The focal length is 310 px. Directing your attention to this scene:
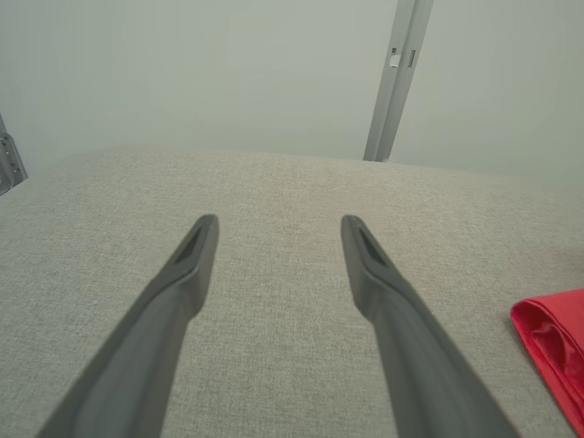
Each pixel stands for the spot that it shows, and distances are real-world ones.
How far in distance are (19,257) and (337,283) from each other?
260 mm

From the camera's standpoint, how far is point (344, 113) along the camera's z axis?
0.661m

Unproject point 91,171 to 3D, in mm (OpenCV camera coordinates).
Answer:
(-244, -57, 354)

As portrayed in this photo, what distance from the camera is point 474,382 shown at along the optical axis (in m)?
0.062

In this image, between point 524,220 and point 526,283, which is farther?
point 524,220

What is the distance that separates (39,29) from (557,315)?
0.865 metres

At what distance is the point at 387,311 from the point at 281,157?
0.376 meters

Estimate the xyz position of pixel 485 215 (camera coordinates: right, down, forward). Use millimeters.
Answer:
(204, -4, 337)

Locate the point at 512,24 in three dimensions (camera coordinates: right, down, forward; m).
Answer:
(0.415, -0.364, 0.574)

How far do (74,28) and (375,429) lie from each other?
2.533ft

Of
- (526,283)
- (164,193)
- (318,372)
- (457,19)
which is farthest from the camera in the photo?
(457,19)

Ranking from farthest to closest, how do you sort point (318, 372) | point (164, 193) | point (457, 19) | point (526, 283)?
point (457, 19) → point (164, 193) → point (526, 283) → point (318, 372)

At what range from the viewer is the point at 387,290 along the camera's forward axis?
0.081 m

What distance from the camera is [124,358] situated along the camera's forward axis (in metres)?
0.060

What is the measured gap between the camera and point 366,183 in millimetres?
377

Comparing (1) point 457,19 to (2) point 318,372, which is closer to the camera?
(2) point 318,372

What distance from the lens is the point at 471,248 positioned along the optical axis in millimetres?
290

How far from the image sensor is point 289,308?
8.67 inches

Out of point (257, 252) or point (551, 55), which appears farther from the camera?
point (551, 55)

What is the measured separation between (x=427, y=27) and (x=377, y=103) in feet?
0.517

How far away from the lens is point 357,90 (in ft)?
2.081

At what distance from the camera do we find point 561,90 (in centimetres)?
65.9

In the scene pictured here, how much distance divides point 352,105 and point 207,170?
0.406 metres
